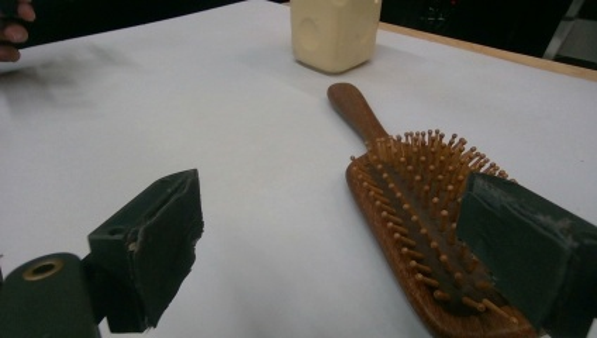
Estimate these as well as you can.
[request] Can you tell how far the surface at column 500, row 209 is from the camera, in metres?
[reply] 0.074 m
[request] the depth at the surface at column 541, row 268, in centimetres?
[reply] 6.4 cm
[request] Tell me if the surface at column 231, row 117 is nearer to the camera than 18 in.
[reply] yes
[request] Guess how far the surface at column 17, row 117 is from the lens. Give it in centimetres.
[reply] 29.9 cm
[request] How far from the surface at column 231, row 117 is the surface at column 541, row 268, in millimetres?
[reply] 260 mm
